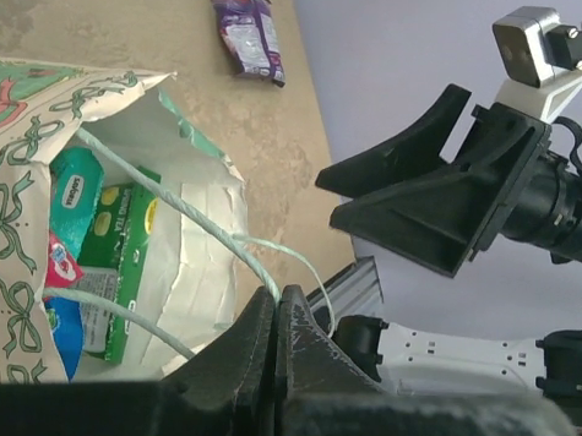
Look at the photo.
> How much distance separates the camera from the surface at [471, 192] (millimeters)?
It's roughly 270 millimeters from the lens.
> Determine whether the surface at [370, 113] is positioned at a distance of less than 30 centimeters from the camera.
no
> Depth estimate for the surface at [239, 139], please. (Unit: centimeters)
That's 68.7 centimeters.
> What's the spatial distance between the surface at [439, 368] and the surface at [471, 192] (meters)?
Straight line: 0.376 meters.
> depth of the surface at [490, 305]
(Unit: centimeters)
Somewhere near 84.6 centimeters.
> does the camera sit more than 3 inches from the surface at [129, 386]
no
